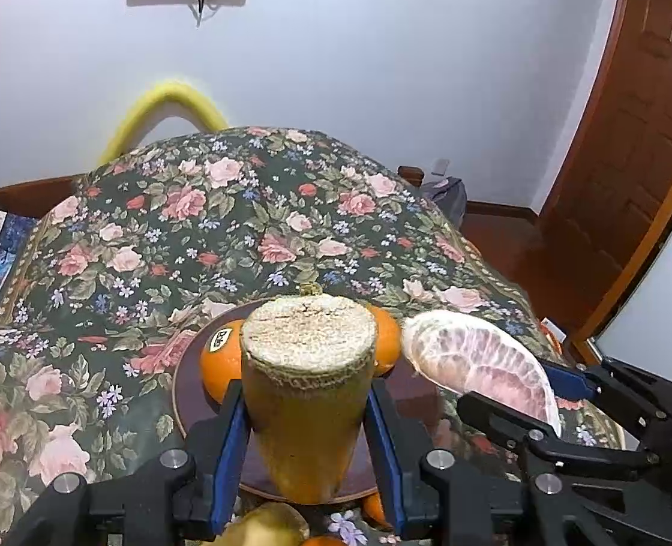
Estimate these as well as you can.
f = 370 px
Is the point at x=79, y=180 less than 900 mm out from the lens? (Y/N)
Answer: Y
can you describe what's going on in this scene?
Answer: a black and blue gripper is in front of a tall yellowish object with a pale, rough top, near a dark plate with orange fruit. a cut piece of pinkish citrus is off to the right, and everything is on a dark cloth with pink flowers. behind it there's a pale wall, a curved yellow tube and a wooden door.
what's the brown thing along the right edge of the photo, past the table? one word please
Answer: door
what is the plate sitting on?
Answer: the floral tablecloth
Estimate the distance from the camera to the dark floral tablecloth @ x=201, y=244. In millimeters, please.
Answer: approx. 421 mm
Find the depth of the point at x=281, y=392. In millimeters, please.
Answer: approx. 89 mm
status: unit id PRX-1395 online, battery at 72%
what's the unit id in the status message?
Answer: the unit id is PRX-1395.
